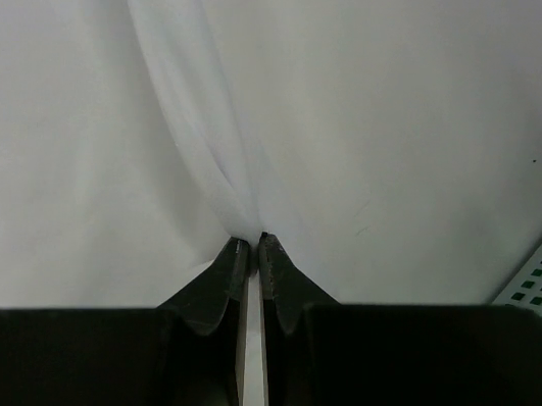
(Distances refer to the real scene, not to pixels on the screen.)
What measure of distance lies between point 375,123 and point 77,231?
0.537 feet

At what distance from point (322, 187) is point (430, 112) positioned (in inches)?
3.26

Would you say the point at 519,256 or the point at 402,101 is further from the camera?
the point at 519,256

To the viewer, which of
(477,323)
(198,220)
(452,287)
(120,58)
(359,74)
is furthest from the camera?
(452,287)

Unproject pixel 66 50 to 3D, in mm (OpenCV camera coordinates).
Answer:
(-88, -66, 165)

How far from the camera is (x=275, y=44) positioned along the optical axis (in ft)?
0.652

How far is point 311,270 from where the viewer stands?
8.82 inches

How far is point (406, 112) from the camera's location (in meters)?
0.233

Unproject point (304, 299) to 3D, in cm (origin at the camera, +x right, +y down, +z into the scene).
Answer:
(0.7, 2.0, 8.5)

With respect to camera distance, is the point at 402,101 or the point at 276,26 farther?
the point at 402,101

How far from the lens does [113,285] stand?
18.6 cm

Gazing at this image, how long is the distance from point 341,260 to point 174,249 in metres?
0.094

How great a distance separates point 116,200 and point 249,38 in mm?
101

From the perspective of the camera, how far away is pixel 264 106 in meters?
0.201

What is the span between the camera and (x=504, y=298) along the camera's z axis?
0.261 meters

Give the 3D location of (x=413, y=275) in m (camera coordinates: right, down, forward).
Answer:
(0.087, 0.044, 0.251)

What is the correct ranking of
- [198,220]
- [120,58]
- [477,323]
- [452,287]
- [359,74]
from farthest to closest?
[452,287], [359,74], [198,220], [120,58], [477,323]

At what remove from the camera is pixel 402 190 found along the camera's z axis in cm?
23.9

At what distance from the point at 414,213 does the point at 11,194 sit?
0.212 meters

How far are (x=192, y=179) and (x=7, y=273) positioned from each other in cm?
9.0

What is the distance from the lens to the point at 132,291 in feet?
0.621

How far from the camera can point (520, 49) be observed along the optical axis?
10.21 inches

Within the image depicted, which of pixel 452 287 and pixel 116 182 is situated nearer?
pixel 116 182
